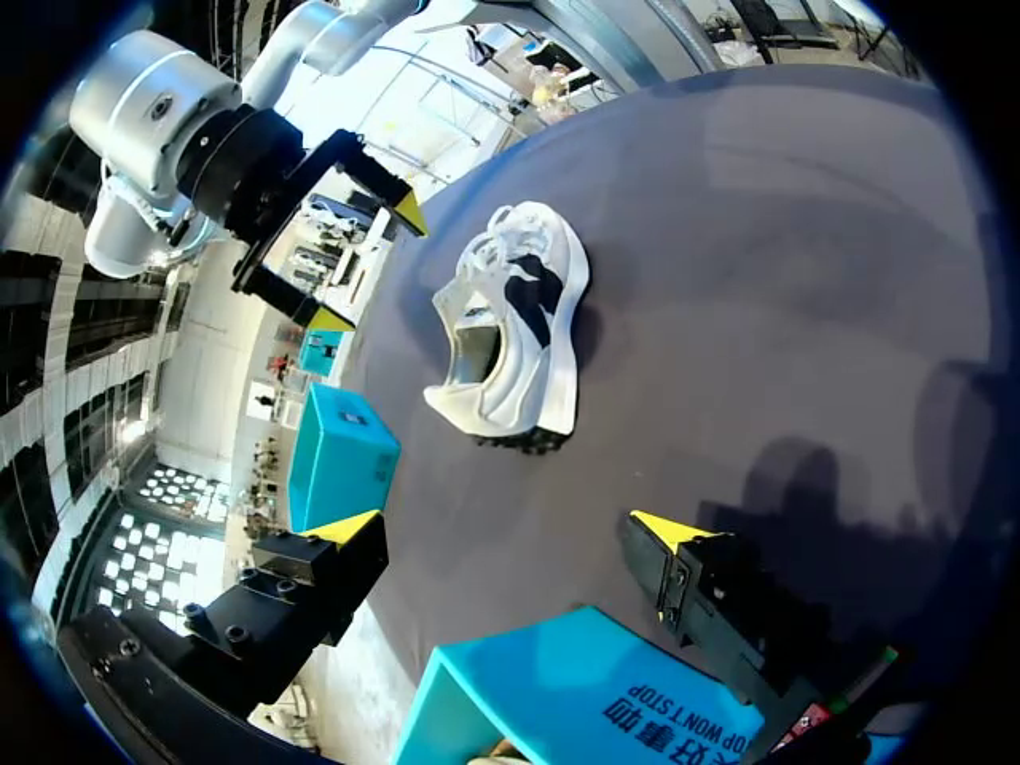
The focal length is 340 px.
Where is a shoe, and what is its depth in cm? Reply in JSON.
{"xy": [507, 391], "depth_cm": 26.8}
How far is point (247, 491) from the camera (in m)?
6.20
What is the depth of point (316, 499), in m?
0.47
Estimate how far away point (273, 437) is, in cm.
648.8
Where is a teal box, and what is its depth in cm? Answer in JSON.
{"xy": [345, 458], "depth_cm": 48.9}
